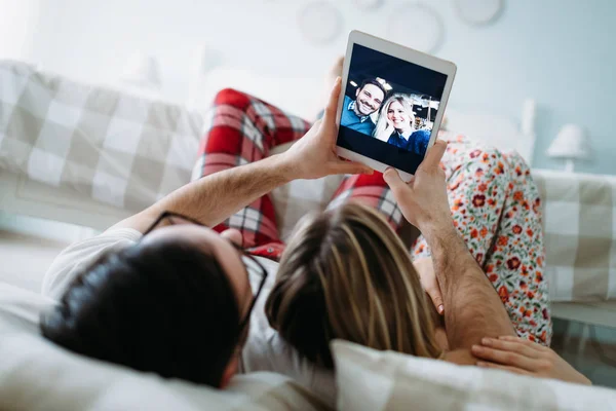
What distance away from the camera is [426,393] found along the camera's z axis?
1.48ft

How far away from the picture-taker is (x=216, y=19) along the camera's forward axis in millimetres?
3438

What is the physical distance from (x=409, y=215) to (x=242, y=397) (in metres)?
0.53

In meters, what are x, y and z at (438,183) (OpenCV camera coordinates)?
(0.22, -0.04, 0.91)

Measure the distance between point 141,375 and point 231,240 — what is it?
8.2 inches

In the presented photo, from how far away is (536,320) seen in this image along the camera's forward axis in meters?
1.15

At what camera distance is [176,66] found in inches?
137

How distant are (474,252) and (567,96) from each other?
88.7 inches

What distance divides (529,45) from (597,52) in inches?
14.0

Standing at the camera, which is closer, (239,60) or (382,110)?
(382,110)

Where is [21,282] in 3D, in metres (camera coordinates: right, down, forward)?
(-0.79, 0.21, 1.47)

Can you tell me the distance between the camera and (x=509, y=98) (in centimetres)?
305

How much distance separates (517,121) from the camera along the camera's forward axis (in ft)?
9.90

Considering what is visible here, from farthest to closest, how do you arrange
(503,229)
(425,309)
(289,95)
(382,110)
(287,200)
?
(289,95), (287,200), (503,229), (382,110), (425,309)

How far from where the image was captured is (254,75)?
3.19m

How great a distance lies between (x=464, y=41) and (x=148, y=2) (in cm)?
206

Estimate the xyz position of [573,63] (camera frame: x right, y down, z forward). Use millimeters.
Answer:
(1485, -796, 2963)

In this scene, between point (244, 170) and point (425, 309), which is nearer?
point (425, 309)

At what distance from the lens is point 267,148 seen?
1528 mm

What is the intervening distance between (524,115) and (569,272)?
1.76 meters

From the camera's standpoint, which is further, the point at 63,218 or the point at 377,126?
the point at 63,218

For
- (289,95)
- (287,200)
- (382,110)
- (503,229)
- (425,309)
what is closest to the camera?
(425,309)

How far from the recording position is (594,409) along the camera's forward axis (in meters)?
0.46
